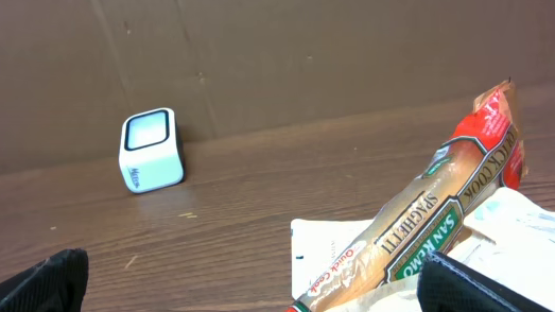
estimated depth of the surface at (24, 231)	48.1 cm
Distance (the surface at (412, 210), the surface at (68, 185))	58.9 cm
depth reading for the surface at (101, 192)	54.5 cm
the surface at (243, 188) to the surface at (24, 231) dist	33.2 cm
